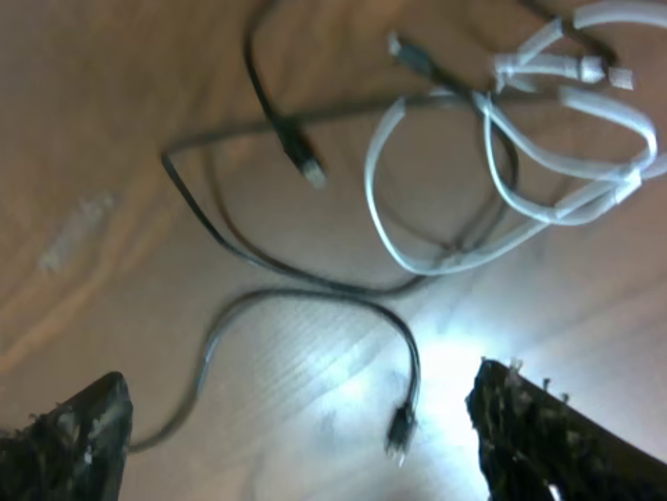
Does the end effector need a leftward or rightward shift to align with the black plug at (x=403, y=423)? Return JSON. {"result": "right"}
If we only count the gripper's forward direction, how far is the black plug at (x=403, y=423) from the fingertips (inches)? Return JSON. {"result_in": 7.1}
